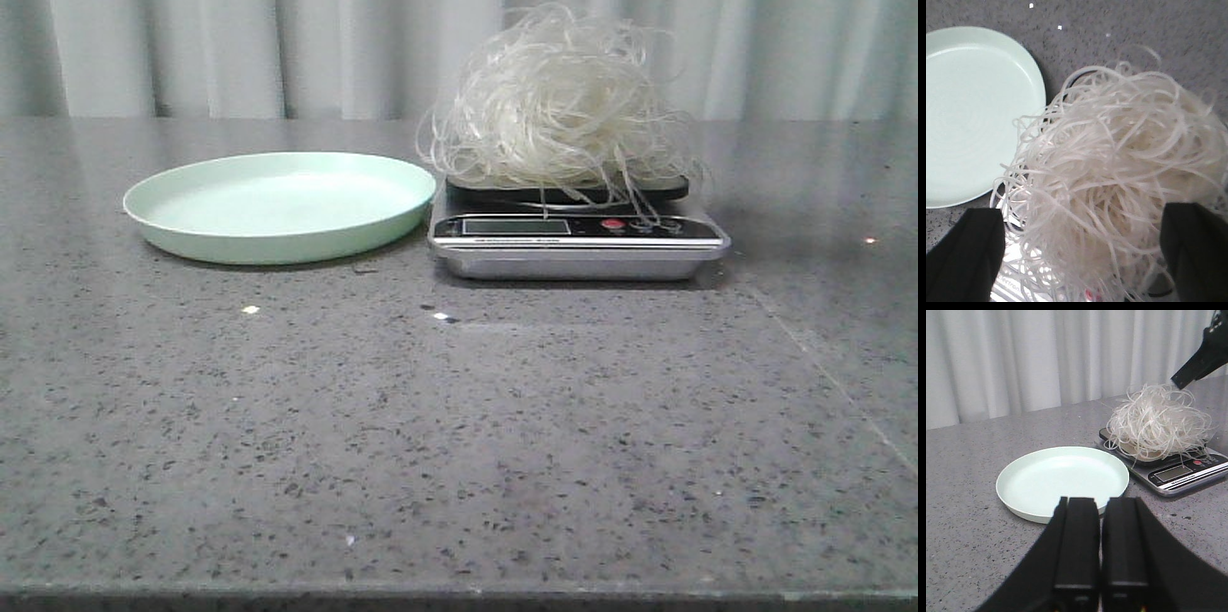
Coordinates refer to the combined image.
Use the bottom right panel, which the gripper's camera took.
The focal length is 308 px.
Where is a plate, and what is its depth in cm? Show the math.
Location: (1062, 481)
Edge pixels: (998, 495), (1127, 471)
Size in the image = sqrt((1127 - 998)^2 + (495 - 471)^2) = 131 px
True size ≈ 17.8 cm
Distance = focal length * true size / size in the image = 308 * 17.8 / 131 = 41.9 cm
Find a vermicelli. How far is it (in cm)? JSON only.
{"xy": [1159, 423], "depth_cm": 43.0}
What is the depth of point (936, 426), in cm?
66.5
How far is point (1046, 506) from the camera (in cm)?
39.8
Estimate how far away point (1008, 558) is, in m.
0.325
